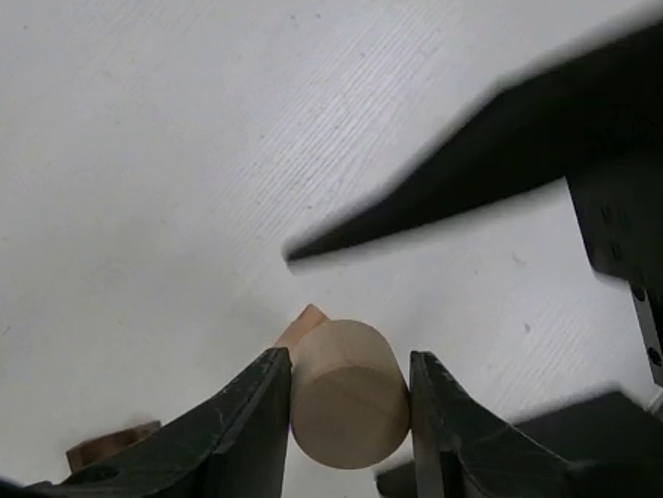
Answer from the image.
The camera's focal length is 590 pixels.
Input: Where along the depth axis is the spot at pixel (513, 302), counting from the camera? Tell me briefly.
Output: The camera is 45 cm from the spot at pixel (513, 302).
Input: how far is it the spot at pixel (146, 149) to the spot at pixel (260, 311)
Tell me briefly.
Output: About 15 cm apart.
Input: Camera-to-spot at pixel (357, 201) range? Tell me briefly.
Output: Looks like 46 cm.
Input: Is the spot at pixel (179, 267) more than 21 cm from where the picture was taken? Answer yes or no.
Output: yes
